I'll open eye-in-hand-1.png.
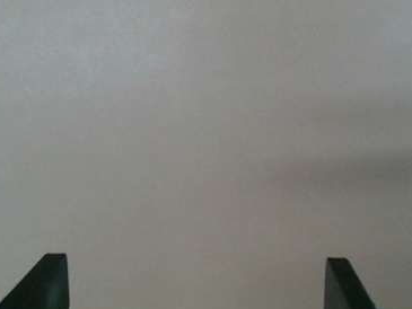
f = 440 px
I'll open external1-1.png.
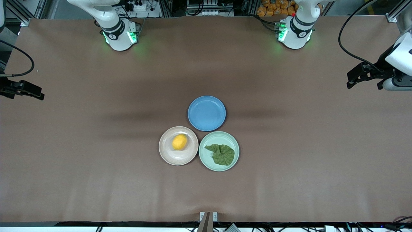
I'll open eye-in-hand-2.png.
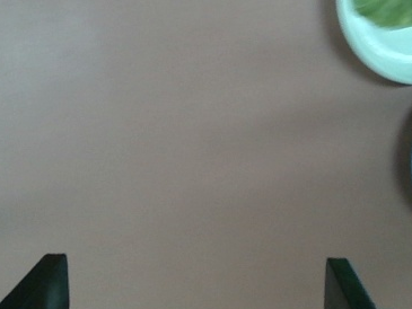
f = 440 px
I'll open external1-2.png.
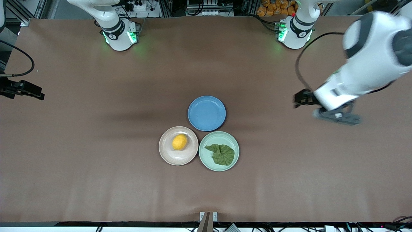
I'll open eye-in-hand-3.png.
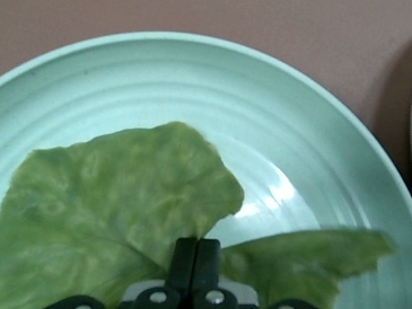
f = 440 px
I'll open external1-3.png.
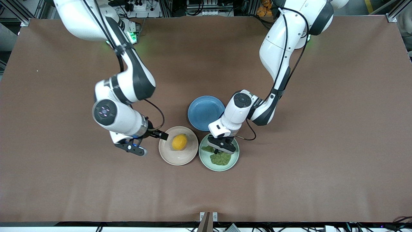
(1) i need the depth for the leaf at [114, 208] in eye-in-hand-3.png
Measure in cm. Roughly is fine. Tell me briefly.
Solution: 17cm, roughly.
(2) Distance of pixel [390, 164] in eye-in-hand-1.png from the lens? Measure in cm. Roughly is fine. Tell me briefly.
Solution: Its depth is about 60cm.
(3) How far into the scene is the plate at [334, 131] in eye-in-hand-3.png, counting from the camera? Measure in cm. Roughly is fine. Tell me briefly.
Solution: It's 17cm away.
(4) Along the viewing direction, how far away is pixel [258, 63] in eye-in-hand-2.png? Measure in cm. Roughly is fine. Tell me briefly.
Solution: About 48cm from the camera.
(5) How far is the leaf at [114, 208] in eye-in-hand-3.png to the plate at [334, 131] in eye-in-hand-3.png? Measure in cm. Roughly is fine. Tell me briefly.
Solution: I get 9cm.
